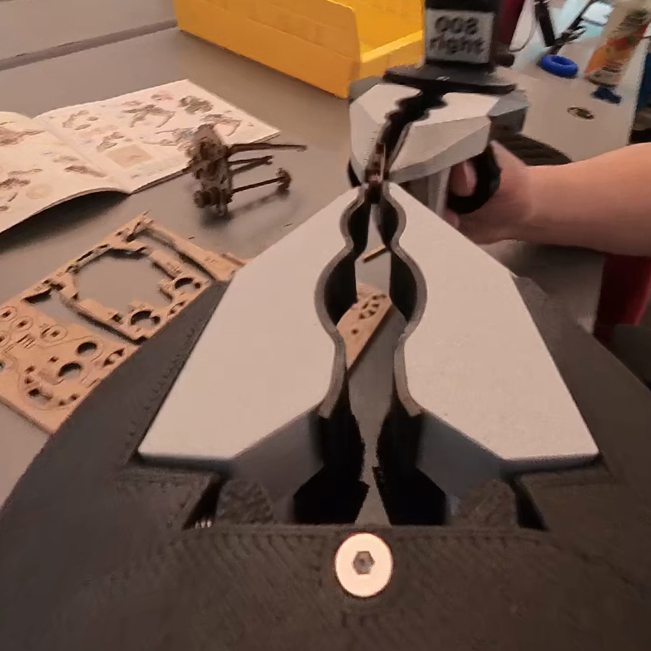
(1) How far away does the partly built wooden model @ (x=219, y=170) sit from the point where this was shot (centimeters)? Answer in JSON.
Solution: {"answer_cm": 33.8}
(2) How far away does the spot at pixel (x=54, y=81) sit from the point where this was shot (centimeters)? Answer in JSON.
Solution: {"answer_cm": 46.1}
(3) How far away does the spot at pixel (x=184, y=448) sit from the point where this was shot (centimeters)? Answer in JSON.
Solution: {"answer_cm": 7.3}
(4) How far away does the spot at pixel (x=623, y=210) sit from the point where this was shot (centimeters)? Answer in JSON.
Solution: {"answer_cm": 32.6}
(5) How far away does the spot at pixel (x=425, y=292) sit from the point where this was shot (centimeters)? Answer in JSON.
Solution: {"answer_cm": 9.1}
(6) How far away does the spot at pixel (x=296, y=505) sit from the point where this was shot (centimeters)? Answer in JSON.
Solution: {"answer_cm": 23.5}
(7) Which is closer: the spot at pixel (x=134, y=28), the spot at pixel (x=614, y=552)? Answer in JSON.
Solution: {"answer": "spot at pixel (x=614, y=552)"}
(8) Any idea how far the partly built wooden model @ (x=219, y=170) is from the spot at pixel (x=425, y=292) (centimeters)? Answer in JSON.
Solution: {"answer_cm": 28.5}
